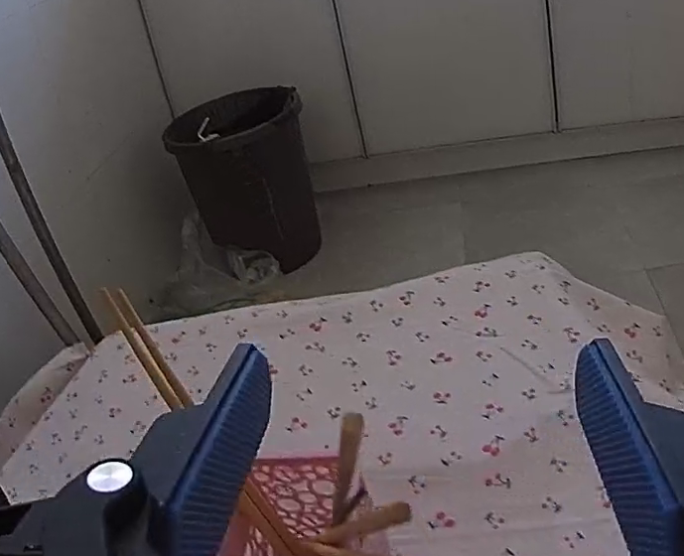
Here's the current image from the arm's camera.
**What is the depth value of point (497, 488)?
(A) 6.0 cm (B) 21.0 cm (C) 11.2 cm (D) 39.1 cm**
D

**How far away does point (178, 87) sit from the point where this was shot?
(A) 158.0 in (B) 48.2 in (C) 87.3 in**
B

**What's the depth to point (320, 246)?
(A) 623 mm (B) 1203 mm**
B

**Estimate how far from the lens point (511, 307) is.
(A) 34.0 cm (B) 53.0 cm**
B

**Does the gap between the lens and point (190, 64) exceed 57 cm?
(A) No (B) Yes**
B

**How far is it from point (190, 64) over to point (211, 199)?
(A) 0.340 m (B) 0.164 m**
A

